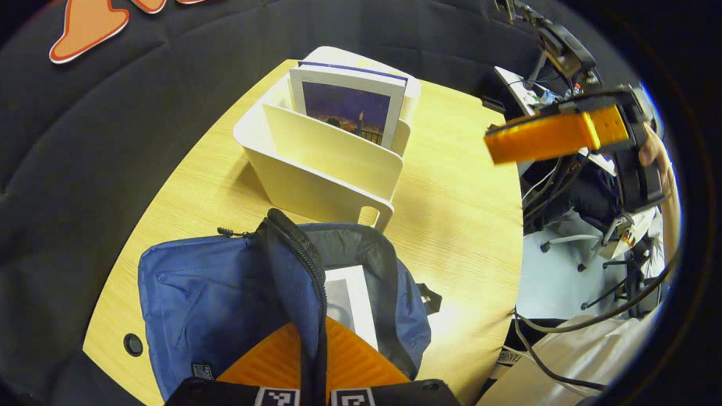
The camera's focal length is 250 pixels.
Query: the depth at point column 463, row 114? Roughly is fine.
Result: 0.67 m
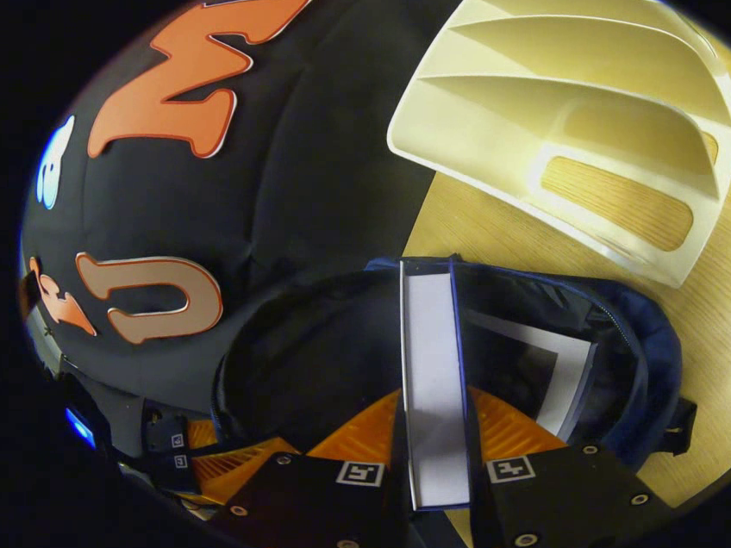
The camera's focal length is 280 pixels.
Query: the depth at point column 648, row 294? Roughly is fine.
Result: 0.13 m
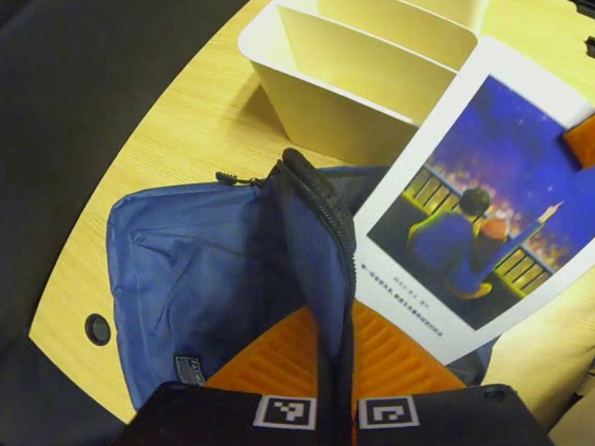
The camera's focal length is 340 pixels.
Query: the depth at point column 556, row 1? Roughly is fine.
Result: 0.43 m
